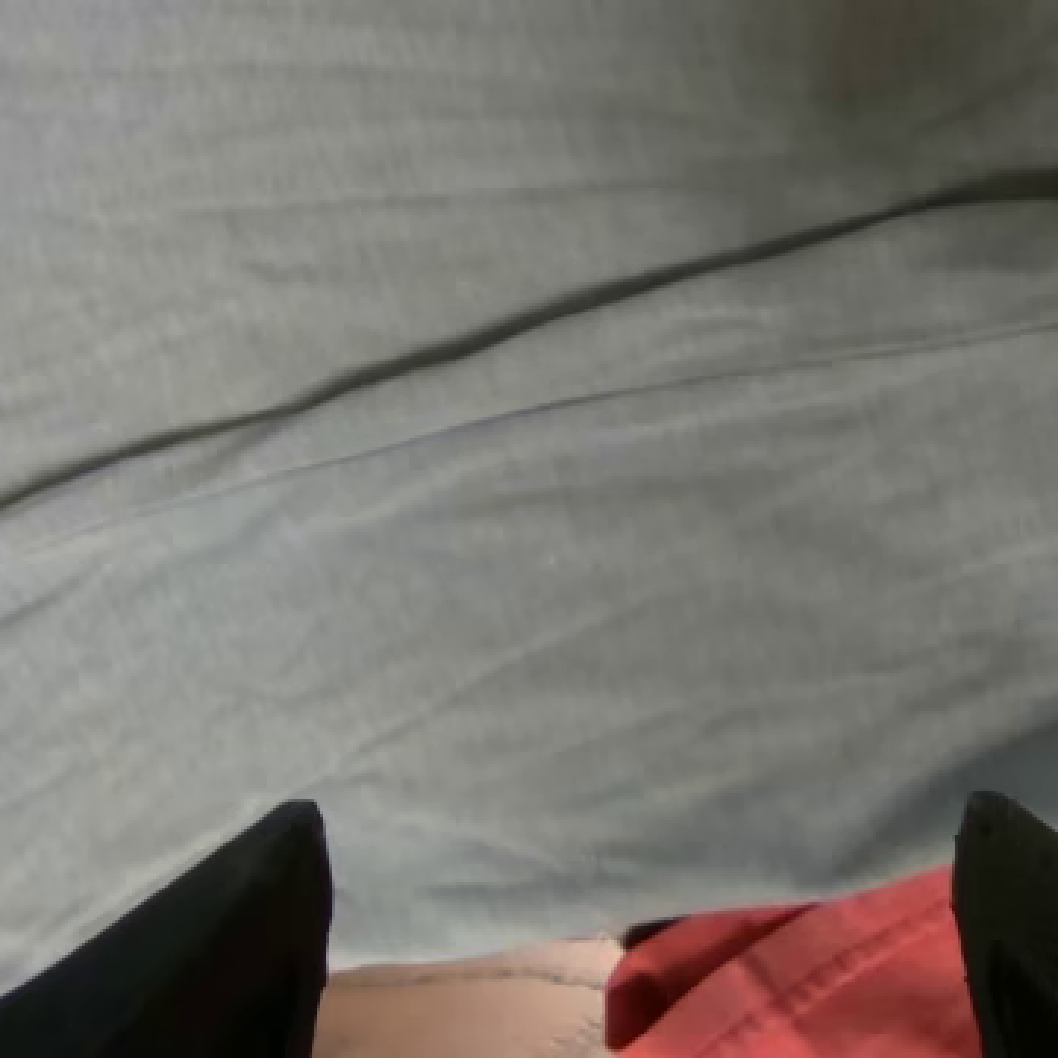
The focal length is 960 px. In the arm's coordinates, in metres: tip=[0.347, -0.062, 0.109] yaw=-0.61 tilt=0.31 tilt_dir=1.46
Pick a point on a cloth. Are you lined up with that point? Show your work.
Cloth: at (601, 436)
Spot straight below the gripper: (719, 599)
Gap right in the image ≈ -0.027 m
Gap up in the image ≈ 0.036 m
Image right, in the arm's axes = (cos(yaw), sin(yaw)) = (cos(-0.61), sin(-0.61)) = (0.820, -0.573)
Image up, in the arm's axes = (-sin(yaw), cos(yaw)) = (0.573, 0.820)
Move = gap right × image right + gap up × image up = -0.027 × (0.820, -0.573) + 0.036 × (0.573, 0.820) = (-0.002, 0.045) m
Target = tip + move = (0.347, -0.062) + (-0.002, 0.045) = (0.345, -0.017) m
Length of the move = √((-0.002)² + 0.045²) = 0.045 m
Lined up (within 0.02 m)? 0.045 ≥ 0.02, so no
